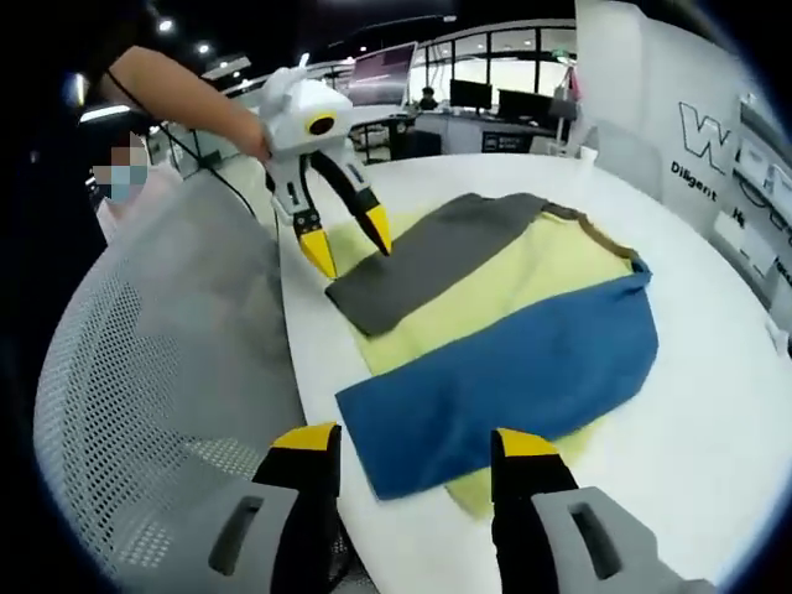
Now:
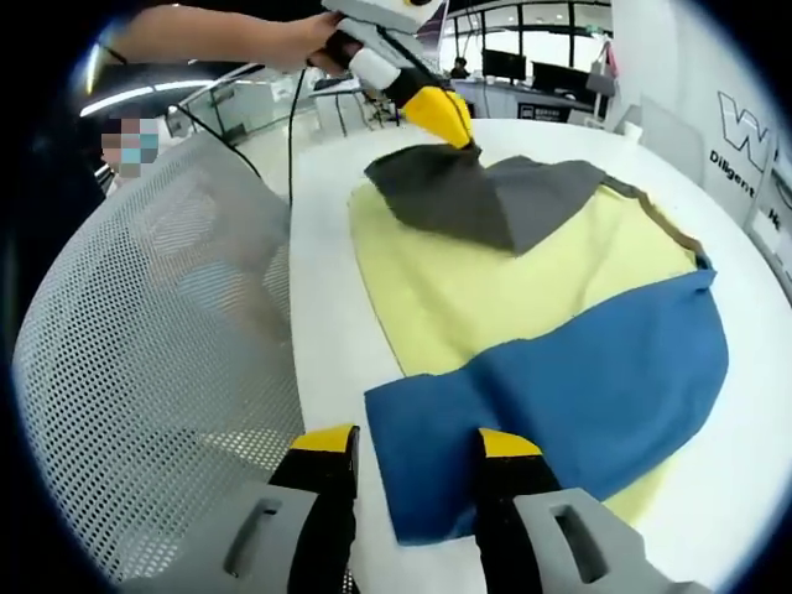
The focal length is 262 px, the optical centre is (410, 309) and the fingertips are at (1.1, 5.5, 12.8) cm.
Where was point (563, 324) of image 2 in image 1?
[490, 325]
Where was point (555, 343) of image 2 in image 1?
[484, 340]
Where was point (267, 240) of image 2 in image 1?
[260, 267]
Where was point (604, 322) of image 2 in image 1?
[528, 321]
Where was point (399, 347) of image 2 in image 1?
[367, 352]
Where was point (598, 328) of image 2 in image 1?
[523, 327]
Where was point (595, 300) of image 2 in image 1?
[522, 305]
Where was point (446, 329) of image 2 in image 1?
[403, 337]
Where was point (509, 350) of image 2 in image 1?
[449, 348]
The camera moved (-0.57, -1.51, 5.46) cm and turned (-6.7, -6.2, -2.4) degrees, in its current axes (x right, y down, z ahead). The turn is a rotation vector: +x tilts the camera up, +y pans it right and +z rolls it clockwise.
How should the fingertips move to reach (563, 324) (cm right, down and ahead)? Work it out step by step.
In image 1: (490, 325)
Lens distortion: too large to triangulate
Depth by eye ≈ 14.1 cm
Right of the camera ≈ 9.4 cm
Down from the camera ≈ 0.9 cm
From the fingertips = (right, down, depth) − fingertips = (9.4, 0.9, 14.1) − (1.1, 5.5, 12.8) = (8.3, -4.6, 1.3) cm
Is that point where the fingertips would close? no
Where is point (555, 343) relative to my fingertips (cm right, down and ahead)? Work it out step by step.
In image 1: (484, 340)
Lens distortion: too large to triangulate
Depth by eye ≈ 13.5 cm
Right of the camera ≈ 8.4 cm
Down from the camera ≈ 2.0 cm
From the fingertips = (right, down, depth) − fingertips = (8.4, 2.0, 13.5) − (1.1, 5.5, 12.8) = (7.3, -3.5, 0.7) cm
Is that point where the fingertips would close? no
